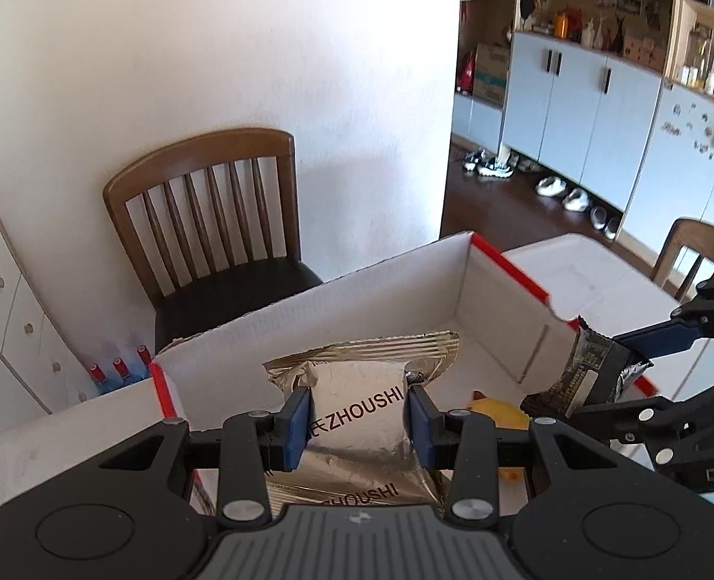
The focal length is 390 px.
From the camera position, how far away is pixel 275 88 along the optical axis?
32.23 inches

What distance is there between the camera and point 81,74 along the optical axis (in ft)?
1.837

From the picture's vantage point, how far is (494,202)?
2193 millimetres

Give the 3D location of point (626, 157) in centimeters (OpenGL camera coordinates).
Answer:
(141.5, 70.8, -160.6)

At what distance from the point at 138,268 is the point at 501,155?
2362mm

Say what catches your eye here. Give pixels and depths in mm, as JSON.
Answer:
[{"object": "wooden chair", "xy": [217, 205], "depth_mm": 898}, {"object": "red-edged box", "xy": [472, 288], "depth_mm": 354}]

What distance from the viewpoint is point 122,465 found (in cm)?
7.2

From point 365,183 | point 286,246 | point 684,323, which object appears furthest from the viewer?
point 365,183

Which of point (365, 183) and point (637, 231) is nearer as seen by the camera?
point (365, 183)

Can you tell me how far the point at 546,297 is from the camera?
27.5 centimetres

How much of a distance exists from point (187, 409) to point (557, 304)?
0.403 m

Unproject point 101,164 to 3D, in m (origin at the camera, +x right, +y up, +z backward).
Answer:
(-0.569, 0.285, -0.702)

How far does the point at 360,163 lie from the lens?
107.1cm

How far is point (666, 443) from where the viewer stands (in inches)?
3.97

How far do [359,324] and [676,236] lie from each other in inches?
28.59

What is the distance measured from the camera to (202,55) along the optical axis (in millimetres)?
684

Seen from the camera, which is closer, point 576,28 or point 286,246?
point 286,246

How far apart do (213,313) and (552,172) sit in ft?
7.161
